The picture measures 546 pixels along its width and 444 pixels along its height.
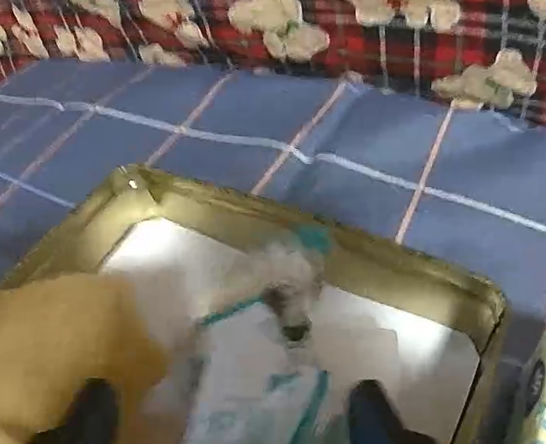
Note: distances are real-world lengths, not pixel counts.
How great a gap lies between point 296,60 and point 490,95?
147 mm

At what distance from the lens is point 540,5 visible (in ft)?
0.786

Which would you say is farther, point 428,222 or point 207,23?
point 207,23

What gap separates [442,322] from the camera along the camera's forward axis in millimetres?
198

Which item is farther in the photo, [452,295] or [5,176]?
[5,176]

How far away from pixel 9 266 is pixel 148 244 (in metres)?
0.097

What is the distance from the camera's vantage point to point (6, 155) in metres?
0.352

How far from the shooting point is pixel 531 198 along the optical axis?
26.3 centimetres

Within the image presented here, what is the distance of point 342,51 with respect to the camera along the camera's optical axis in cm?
33.4

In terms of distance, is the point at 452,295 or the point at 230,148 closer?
the point at 452,295

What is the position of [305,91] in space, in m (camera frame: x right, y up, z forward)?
(0.026, 0.098, 0.356)

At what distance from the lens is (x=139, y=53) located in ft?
1.408

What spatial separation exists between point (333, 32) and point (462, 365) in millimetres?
240

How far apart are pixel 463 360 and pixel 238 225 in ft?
0.397

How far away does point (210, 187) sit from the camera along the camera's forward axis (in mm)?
226

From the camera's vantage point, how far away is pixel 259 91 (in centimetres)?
36.2

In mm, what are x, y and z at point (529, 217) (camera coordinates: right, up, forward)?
(150, 5, 254)

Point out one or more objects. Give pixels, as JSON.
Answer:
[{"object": "gold tin box", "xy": [483, 343]}]
